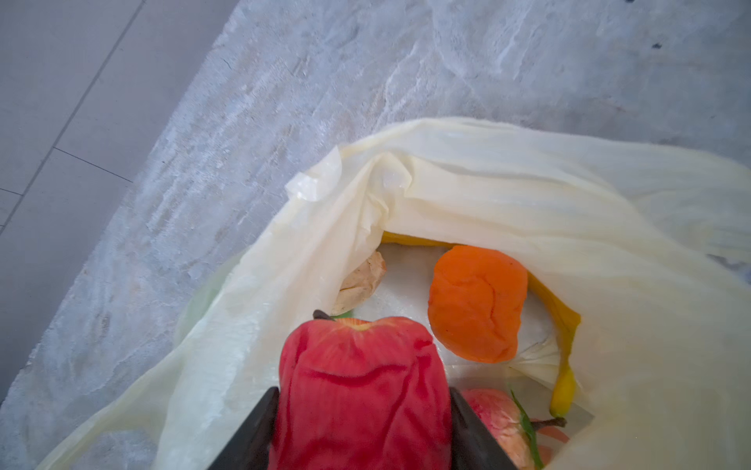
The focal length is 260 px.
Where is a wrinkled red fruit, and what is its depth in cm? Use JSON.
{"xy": [363, 413], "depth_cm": 6.9}
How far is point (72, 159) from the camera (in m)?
0.320
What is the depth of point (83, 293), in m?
0.307
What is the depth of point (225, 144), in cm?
29.8
